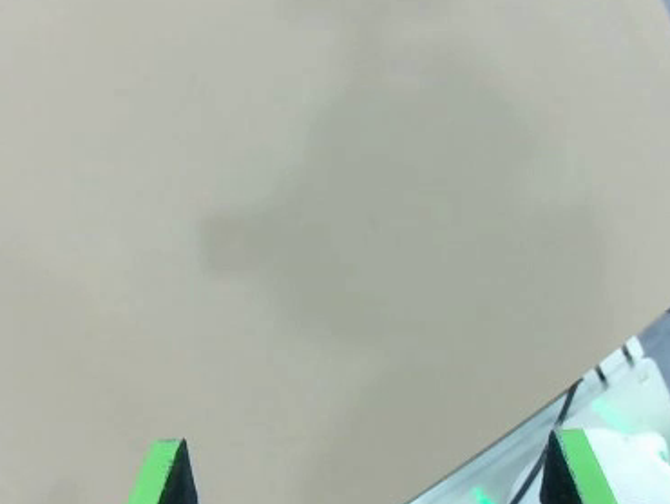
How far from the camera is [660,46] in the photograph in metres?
0.34

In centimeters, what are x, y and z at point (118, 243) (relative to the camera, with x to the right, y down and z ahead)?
(-10.7, -0.4, 31.6)

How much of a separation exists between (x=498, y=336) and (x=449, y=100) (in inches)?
5.17

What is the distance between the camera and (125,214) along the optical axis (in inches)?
12.34

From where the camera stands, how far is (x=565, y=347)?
36.4cm

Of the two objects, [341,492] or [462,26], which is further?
[341,492]

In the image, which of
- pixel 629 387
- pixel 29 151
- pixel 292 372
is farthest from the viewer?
pixel 629 387

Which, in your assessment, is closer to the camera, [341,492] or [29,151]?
[29,151]

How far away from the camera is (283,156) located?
320 millimetres

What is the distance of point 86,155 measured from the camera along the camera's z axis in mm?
305

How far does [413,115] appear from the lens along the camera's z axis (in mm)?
325

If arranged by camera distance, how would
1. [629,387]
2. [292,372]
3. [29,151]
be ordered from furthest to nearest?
[629,387] → [292,372] → [29,151]

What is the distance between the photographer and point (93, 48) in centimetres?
29.5

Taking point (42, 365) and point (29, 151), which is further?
point (42, 365)

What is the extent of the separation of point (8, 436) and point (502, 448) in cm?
38.0

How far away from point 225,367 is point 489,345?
144 mm

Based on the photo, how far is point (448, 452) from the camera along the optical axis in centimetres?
36.6

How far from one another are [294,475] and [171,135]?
19.5 cm

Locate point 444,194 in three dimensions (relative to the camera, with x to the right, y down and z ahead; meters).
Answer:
(0.056, -0.029, 0.336)

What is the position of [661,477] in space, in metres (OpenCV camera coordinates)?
(0.264, 0.183, 0.468)

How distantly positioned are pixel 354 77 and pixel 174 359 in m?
0.17

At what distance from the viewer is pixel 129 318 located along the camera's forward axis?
0.32m

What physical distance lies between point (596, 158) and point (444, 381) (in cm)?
15.0
